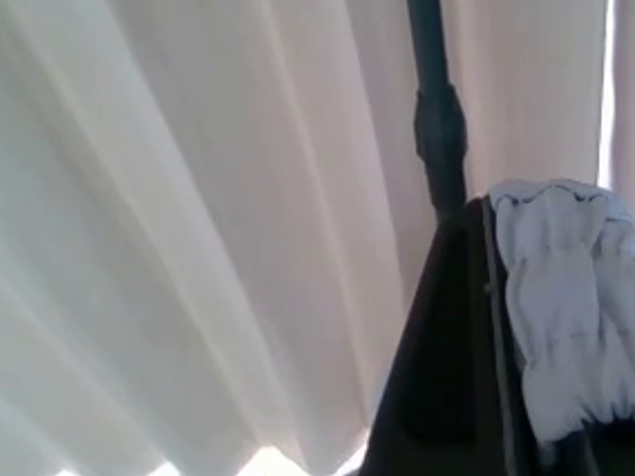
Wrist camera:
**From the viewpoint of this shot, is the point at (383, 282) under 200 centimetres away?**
Yes

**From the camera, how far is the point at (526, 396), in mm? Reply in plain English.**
Measured from the camera, the point at (526, 396) is 85 millimetres away.

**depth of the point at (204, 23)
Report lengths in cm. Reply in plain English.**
The depth of the point at (204, 23) is 63.2 centimetres.

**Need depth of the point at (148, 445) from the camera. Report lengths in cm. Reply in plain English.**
In this image, the depth of the point at (148, 445) is roughly 115.9 centimetres.

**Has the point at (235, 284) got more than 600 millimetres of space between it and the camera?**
Yes

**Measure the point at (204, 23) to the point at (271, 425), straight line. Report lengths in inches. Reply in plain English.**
From the point at (204, 23) to the point at (271, 425) it is 27.0 inches.

